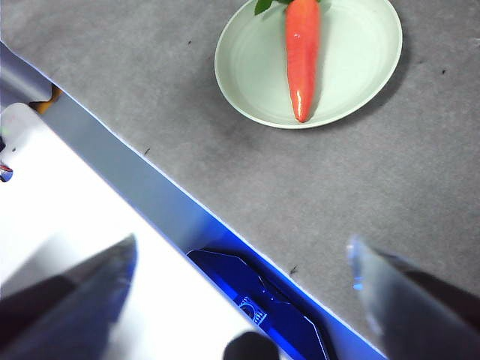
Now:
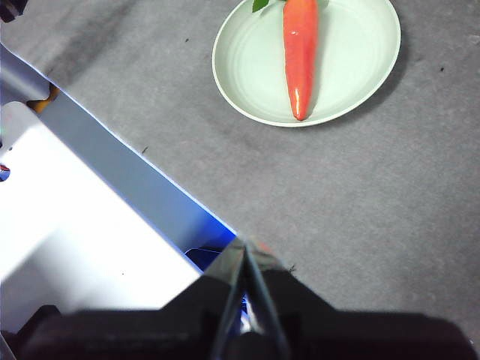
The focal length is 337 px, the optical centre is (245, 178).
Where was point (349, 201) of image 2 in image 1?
[350, 203]
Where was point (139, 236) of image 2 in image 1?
[140, 237]
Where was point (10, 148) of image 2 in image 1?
[14, 149]
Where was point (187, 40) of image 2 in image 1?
[189, 42]
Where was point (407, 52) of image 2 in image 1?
[409, 55]
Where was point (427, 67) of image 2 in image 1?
[428, 70]
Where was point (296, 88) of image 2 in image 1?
[298, 90]
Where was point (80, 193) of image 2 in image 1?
[82, 193]
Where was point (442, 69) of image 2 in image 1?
[443, 71]
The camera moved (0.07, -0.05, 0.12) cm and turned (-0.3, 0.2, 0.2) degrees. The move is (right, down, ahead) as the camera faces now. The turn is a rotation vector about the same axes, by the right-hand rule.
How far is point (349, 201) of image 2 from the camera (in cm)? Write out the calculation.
In image 1: (350, 203)
Lens distortion: small
Without the rotation = (350, 203) rotated by (0.3, -0.2, -0.2) degrees = (349, 201)
Parallax in x = 349 - 349 = 0 px, too small to triangulate
Depth by eye ≈ 31.9 cm
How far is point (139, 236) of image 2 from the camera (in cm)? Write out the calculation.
In image 1: (140, 237)
Lens distortion: small
Without the rotation = (140, 237) rotated by (0.3, -0.2, -0.2) degrees = (139, 236)
Parallax in x = 139 - 139 = 0 px, too small to triangulate
Depth by eye ≈ 35.6 cm
